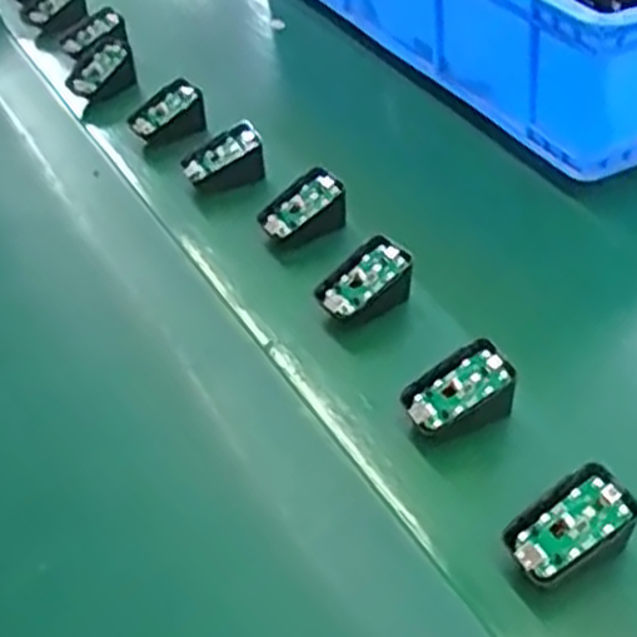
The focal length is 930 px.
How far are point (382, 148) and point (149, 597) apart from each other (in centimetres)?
62.1

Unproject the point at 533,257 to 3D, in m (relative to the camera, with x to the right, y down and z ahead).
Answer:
(0.235, -0.067, 0.995)

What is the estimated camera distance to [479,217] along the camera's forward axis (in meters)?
1.01

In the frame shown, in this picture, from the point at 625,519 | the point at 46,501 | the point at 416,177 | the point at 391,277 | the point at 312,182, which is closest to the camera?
the point at 625,519

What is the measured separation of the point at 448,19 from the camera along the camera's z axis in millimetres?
855

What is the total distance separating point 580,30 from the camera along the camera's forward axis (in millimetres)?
693

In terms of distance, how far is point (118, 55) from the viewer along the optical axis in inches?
38.44

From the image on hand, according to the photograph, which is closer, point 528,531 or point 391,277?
point 528,531

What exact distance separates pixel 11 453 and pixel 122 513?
9.2 cm

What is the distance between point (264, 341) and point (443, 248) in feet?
1.45

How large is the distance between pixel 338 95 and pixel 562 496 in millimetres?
655

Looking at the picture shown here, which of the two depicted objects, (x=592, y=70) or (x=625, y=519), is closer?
(x=625, y=519)

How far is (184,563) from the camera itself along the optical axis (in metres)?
0.54

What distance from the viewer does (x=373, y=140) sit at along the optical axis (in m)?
1.02

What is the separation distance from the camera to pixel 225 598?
516mm

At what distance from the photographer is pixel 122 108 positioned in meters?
0.98

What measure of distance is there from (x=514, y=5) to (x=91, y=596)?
53.4 cm

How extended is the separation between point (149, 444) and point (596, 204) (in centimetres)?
52.2

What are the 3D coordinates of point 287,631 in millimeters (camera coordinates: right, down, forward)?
(-16, 165, 495)

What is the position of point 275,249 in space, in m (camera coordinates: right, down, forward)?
(-0.033, -0.055, 0.749)

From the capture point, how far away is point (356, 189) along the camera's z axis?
104.7 centimetres

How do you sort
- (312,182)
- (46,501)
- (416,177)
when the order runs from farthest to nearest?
(416,177) → (312,182) → (46,501)

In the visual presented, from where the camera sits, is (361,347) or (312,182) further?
(312,182)
